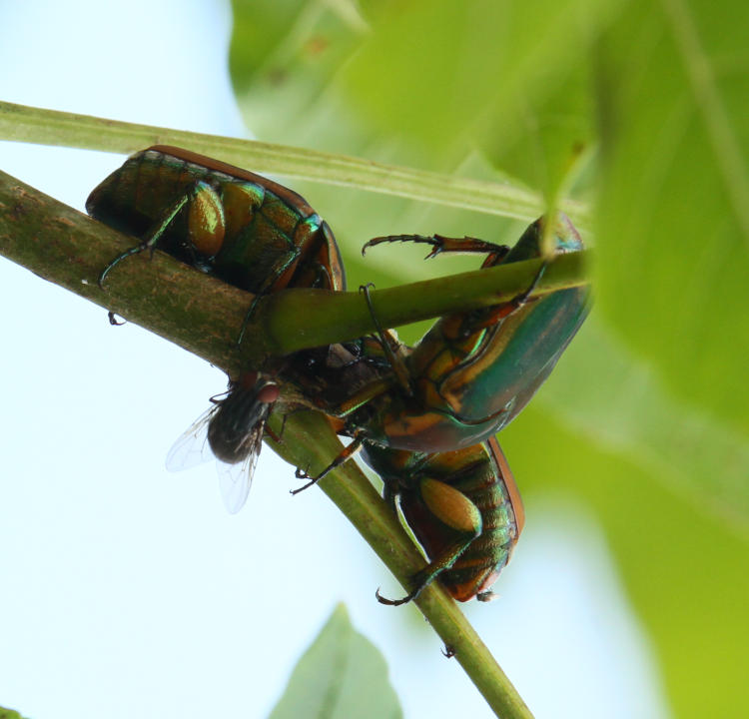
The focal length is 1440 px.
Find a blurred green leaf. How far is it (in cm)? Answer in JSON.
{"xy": [340, 677], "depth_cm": 12.4}
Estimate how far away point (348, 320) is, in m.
0.100
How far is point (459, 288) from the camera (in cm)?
9.7
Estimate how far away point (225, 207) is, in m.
0.135
